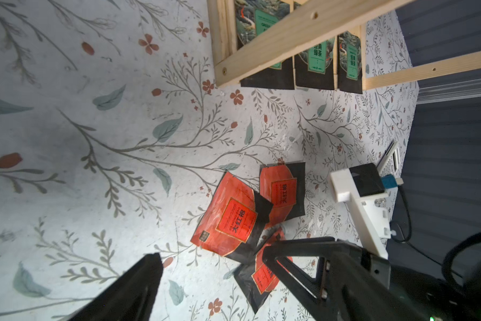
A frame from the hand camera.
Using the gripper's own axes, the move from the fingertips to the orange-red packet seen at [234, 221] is 11 millimetres left, 68 millimetres down and 97 millimetres forward.
